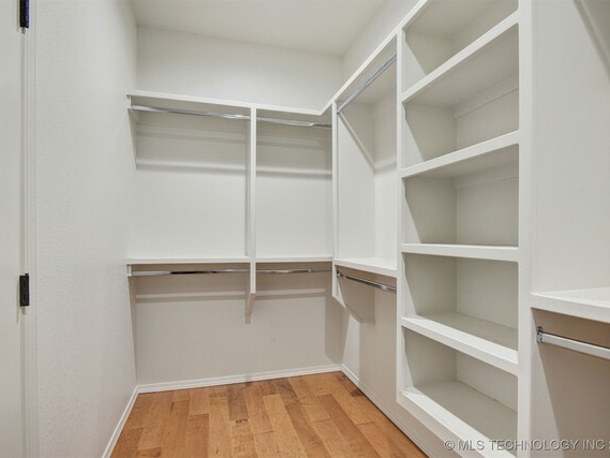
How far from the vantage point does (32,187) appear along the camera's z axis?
0.94 m

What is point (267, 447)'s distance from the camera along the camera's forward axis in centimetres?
173

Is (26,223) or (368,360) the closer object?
(26,223)

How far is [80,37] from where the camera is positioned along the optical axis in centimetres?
131

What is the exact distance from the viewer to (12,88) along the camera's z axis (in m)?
0.86

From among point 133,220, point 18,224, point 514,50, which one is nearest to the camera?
point 18,224

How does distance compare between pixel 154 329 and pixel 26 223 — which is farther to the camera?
pixel 154 329

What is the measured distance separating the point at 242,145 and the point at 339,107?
82 centimetres

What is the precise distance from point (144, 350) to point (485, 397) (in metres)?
2.19

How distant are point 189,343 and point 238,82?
2.09 metres

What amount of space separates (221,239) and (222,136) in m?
0.81

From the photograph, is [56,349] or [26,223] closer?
[26,223]

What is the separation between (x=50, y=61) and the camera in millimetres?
1065

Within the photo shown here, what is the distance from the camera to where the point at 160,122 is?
235 cm

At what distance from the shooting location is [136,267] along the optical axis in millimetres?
2256

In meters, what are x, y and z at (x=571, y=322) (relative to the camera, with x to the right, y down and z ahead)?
(0.71, 0.25, 0.87)

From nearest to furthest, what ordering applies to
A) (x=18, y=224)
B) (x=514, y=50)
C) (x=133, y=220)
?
(x=18, y=224)
(x=514, y=50)
(x=133, y=220)

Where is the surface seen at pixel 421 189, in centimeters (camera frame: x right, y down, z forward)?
(52, -18, 143)

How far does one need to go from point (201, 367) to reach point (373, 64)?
94.5 inches

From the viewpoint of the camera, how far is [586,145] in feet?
2.99

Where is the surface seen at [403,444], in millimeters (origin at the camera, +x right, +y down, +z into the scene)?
(548, 1203, 1782)

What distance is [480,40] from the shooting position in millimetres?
1007

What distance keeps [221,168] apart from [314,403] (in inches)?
73.0
